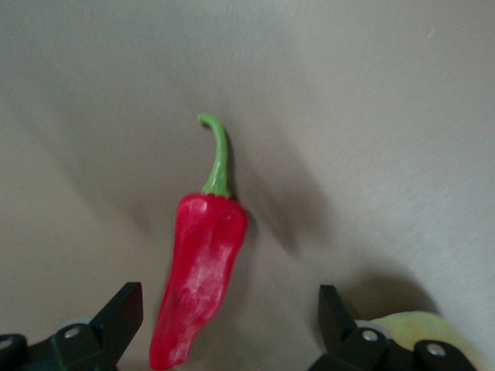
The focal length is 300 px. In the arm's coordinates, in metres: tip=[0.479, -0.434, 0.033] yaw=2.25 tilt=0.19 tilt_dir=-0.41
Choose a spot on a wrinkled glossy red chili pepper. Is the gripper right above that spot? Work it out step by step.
Wrinkled glossy red chili pepper: pixel (199, 280)
Spot straight below the gripper: (243, 273)
Gap right in the picture ~ -0.019 m
Gap up in the picture ~ 0.011 m (as if seen from straight overhead; perspective puts the point's pixel below the landing spot)
Picture right, in the arm's axes = (cos(yaw), sin(yaw)) = (cos(2.25), sin(2.25)) = (-0.628, 0.778)
Picture up, in the arm's axes = (-sin(yaw), cos(yaw)) = (-0.778, -0.628)
Move = gap right * picture right + gap up * picture up = -0.019 * (-0.628, 0.778) + 0.011 * (-0.778, -0.628) = (0.003, -0.022) m
Goal = tip + move = (0.479, -0.434) + (0.003, -0.022) = (0.482, -0.456) m
Length of the move = sqrt(0.003**2 + (-0.022)**2) = 0.022 m
Lined up (within 0.02 m)? 0.022 >= 0.02, so no
